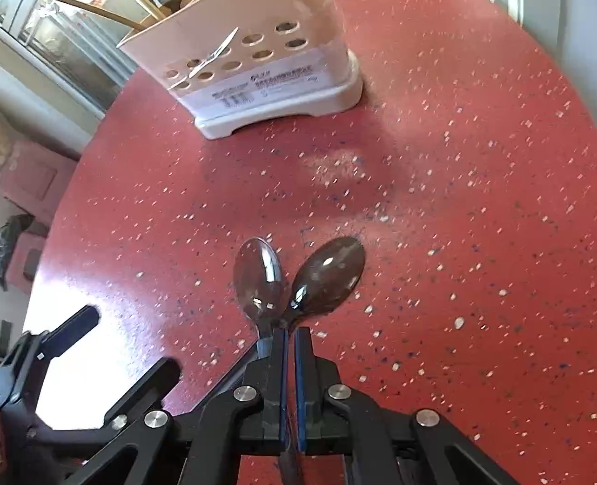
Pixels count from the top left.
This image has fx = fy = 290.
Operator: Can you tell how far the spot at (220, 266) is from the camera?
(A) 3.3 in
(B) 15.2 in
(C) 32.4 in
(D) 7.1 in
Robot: (D)
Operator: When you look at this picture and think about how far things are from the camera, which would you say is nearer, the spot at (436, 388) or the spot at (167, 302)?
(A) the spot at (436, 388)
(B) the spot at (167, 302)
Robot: (A)
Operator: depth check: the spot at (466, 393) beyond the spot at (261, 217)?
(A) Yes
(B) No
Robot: (B)
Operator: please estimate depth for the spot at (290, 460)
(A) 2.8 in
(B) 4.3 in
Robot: (B)
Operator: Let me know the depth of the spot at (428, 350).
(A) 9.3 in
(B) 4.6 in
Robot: (B)
